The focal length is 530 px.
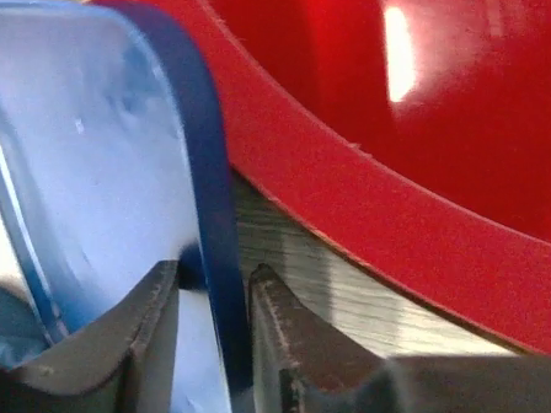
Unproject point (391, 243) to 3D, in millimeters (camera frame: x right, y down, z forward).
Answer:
(24, 8, 116)

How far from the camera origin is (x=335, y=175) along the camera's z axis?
0.413 feet

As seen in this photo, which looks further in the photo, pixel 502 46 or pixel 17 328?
pixel 17 328

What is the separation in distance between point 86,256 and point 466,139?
0.493 feet

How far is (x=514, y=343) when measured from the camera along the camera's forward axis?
10.2 cm

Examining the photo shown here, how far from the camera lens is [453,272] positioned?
0.112 metres

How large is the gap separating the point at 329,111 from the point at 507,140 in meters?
0.041

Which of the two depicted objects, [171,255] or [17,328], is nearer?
[171,255]

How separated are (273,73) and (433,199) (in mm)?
51

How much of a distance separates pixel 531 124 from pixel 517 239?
0.024 meters

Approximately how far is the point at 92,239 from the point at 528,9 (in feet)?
0.509

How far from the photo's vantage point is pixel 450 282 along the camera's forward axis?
0.362 feet

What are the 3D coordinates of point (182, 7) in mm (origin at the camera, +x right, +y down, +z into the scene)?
(-24, -51, 134)

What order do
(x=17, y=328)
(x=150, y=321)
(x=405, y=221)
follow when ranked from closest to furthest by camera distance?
(x=150, y=321), (x=405, y=221), (x=17, y=328)

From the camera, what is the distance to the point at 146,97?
5.01 inches

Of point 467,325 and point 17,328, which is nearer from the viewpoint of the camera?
point 467,325

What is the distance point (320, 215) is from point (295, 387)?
0.195ft

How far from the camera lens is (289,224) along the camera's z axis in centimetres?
16.1

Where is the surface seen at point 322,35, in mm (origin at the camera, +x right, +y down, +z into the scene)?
(11, -40, 126)

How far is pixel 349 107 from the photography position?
0.426 feet

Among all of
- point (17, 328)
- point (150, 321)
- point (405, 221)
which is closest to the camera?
point (150, 321)

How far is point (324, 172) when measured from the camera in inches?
4.95

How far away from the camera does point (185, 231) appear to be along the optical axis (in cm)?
13.7
